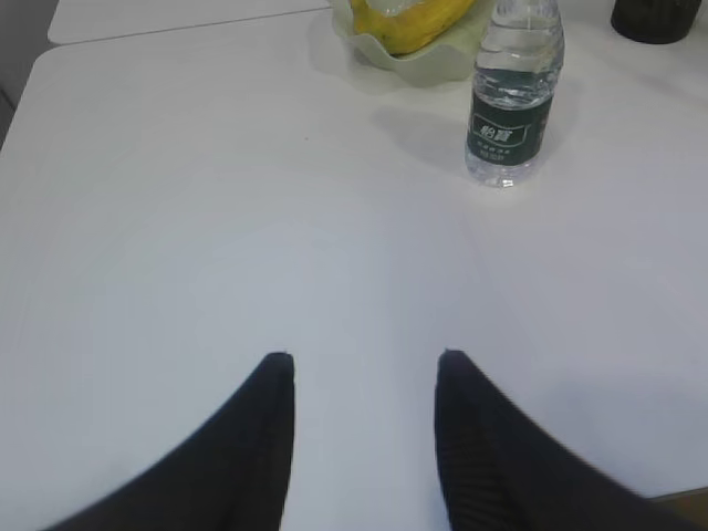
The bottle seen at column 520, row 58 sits 31.2 cm from the gripper's fingertips.
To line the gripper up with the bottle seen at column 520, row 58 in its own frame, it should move 10.6 cm to the right and 6.3 cm up.
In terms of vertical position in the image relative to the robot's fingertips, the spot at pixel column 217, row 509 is further down.
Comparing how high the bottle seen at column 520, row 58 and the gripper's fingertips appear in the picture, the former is higher.
